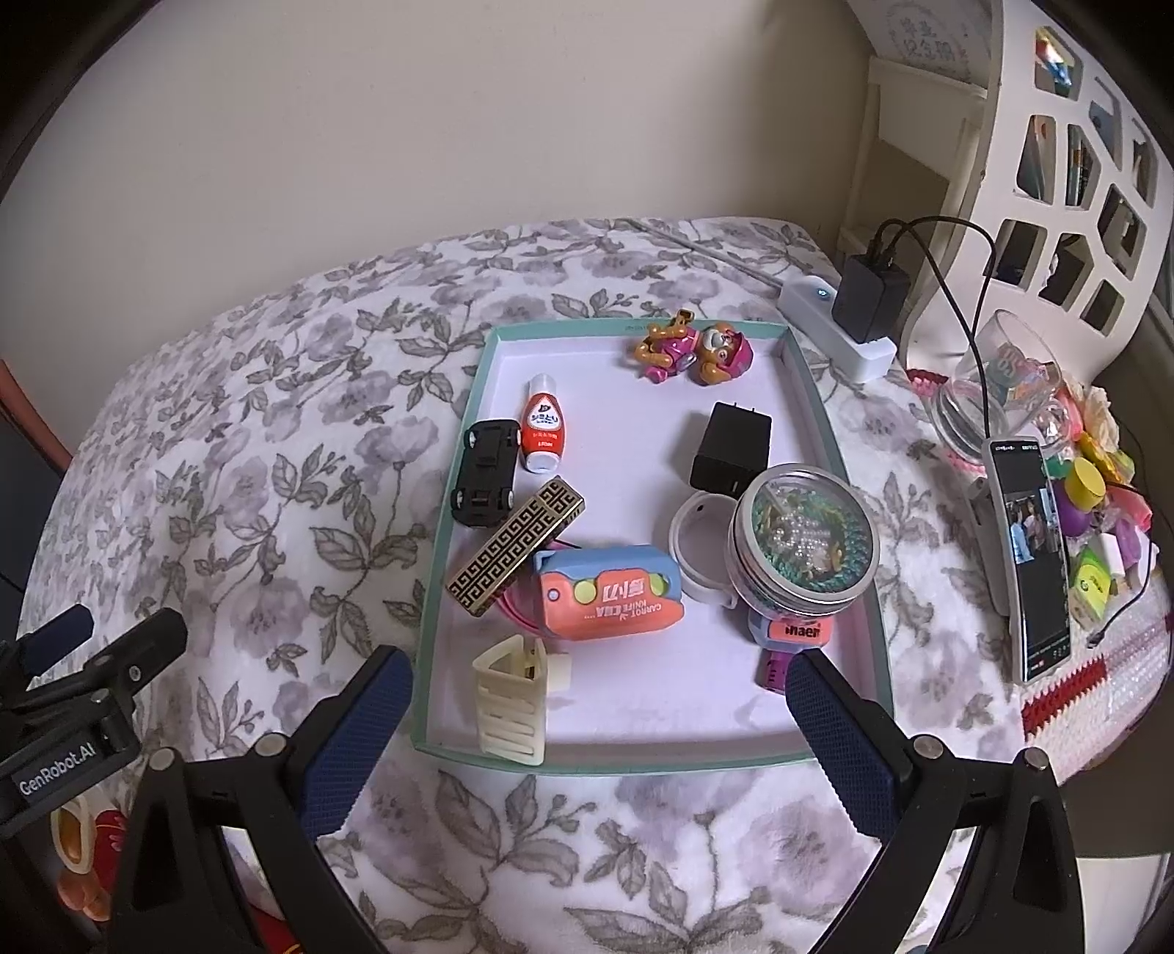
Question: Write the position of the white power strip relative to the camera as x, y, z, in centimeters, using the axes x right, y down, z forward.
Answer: (21.1, -12.6, 29.6)

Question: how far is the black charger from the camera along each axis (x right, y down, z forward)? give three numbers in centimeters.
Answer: (7.8, -3.9, 24.8)

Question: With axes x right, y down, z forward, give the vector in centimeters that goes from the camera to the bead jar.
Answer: (9.0, 1.3, 18.0)

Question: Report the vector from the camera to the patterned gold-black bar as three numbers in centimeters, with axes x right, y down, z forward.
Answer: (-3.9, 1.5, 21.9)

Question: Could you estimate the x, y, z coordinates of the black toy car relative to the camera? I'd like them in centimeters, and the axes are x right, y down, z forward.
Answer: (-6.4, -2.7, 26.0)

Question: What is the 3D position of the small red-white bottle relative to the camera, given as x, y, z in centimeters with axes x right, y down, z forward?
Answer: (-3.1, -5.1, 27.3)

